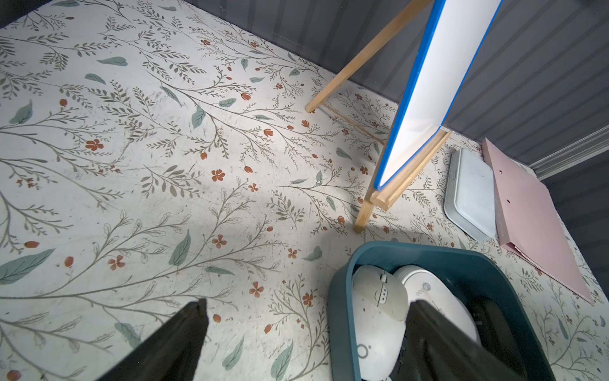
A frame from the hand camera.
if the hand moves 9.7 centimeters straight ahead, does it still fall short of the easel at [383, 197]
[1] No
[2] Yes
2
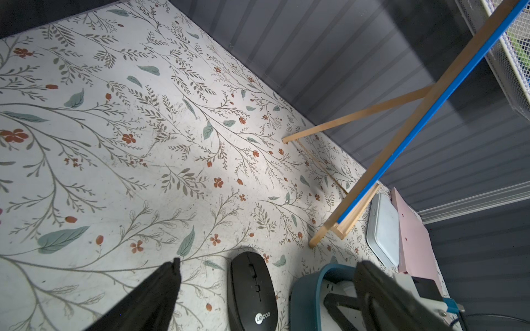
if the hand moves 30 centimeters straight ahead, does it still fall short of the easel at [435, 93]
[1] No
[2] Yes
1
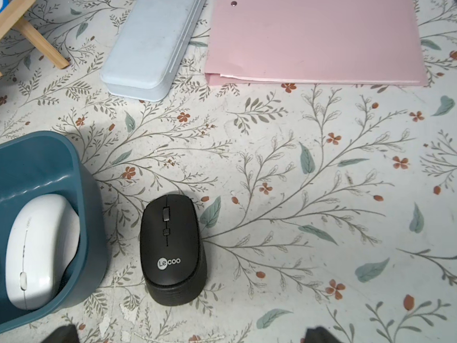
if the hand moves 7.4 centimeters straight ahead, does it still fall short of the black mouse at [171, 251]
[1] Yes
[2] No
1
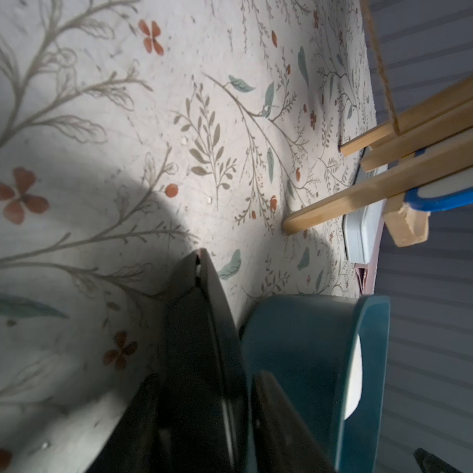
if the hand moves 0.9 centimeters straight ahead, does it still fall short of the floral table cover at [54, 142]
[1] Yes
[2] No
1
